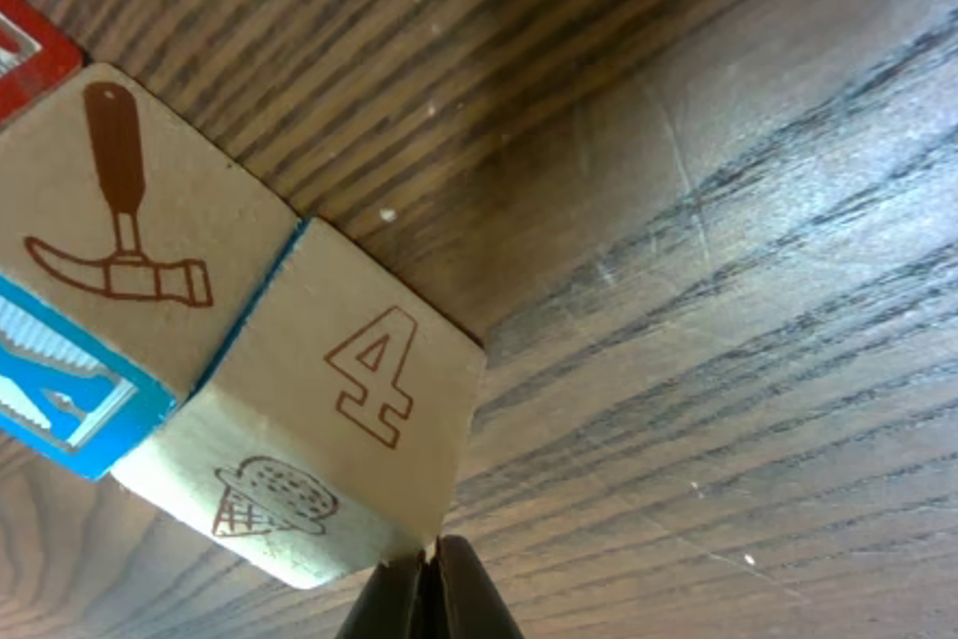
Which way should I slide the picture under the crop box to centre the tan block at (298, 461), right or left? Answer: Right.
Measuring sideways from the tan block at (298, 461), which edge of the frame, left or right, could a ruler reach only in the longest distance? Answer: Right.
